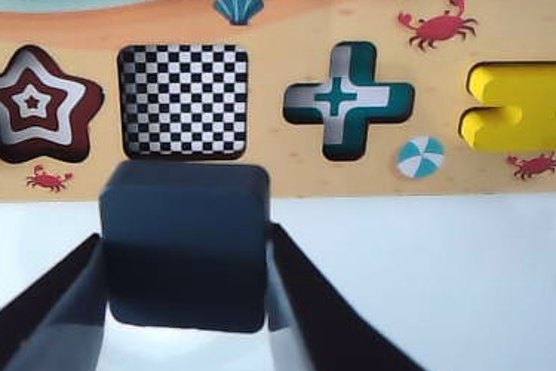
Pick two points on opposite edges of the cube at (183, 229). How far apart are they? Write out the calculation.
Actual size ≈ 3.2 cm
Opposite edges: (179, 328), (187, 164)
Apparent size = √((187 - 179)² + (328 - 164)²) = 164 px
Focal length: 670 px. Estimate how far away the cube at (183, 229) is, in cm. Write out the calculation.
Depth = focal length · actual size / apparent size = 670 · 3.2 / 164 = 13.1 cm
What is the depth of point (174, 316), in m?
0.133
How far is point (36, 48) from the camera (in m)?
0.174
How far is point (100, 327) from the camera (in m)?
0.123
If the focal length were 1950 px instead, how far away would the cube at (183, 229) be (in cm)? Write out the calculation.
Depth = focal length · actual size / apparent size = 1950 · 3.2 / 164 = 38.0 cm
